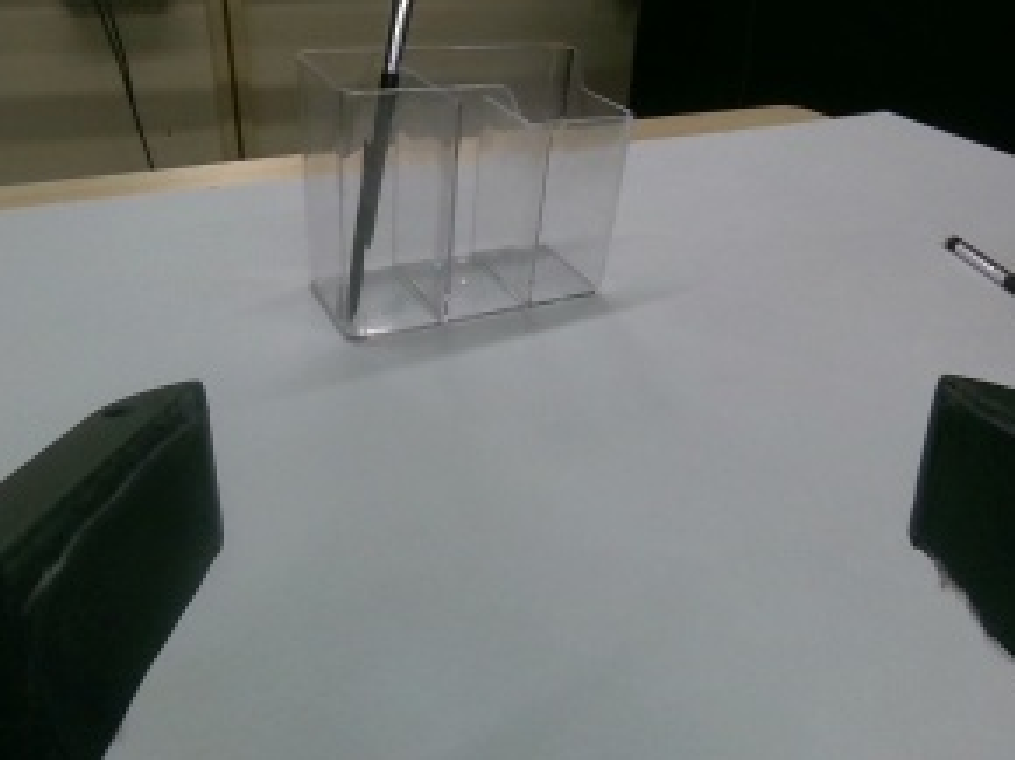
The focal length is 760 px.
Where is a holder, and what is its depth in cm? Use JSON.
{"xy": [467, 159], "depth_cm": 28.5}
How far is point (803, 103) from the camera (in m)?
1.408
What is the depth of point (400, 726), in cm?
17.8
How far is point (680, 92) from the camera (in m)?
1.530
